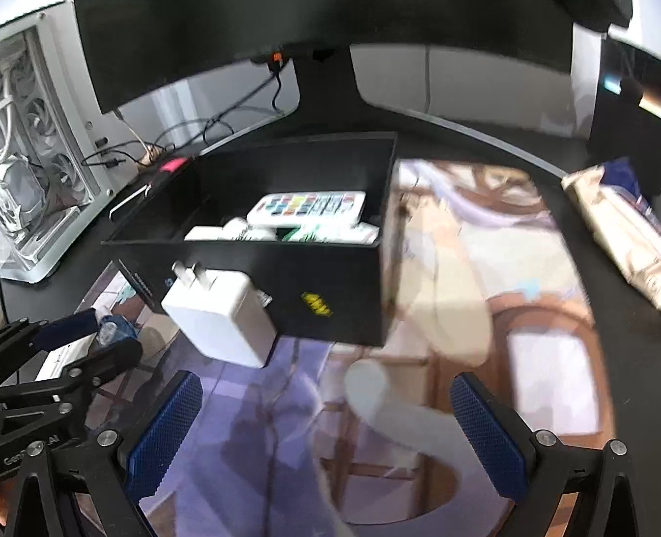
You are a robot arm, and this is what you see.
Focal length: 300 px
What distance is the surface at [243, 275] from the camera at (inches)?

Its depth is about 5 inches.

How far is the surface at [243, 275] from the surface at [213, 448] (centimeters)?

Somewhere around 9 centimeters.

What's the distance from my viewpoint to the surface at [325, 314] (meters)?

Depth: 0.14 meters.

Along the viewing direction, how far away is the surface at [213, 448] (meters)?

Estimated at 0.13 meters.

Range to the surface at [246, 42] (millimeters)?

It's roughly 245 millimeters from the lens.

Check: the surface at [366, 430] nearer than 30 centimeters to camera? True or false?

true

